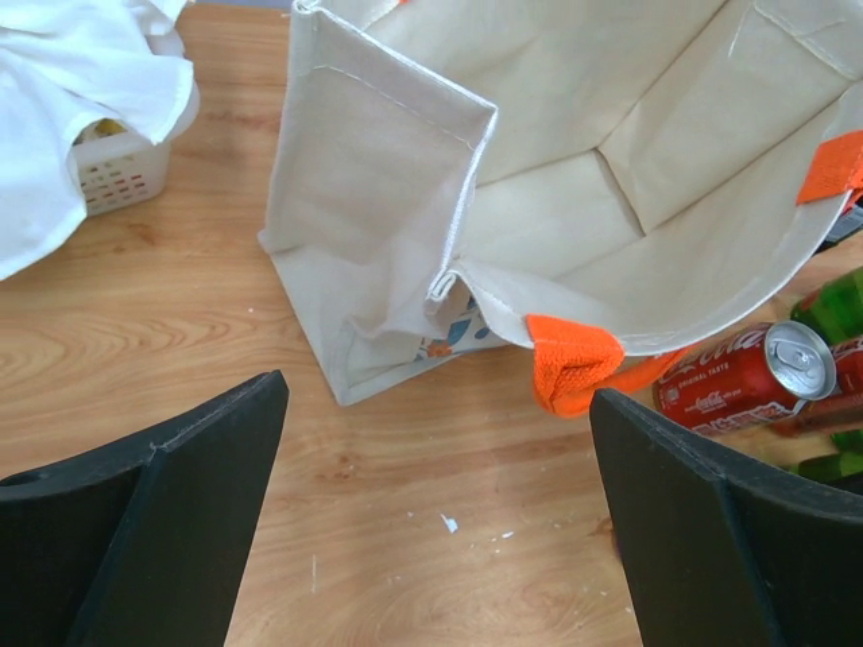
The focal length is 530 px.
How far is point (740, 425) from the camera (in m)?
0.368
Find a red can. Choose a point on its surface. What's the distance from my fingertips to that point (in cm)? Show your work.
Where the fingertips would meet: at (437, 393), depth ≈ 14.9 cm
Red can: at (759, 376), depth ≈ 33.2 cm
Ahead = object depth − fingertip depth = 33.2 − 14.9 = 18.3 cm
Right of the fingertips ≈ 20.4 cm
Down from the fingertips ≈ 1.2 cm
Total distance = √(ahead² + right² + down²) = √(18.3² + 20.4² + 1.2²) = 27.4 cm
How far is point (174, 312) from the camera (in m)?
0.368
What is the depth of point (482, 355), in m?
0.410
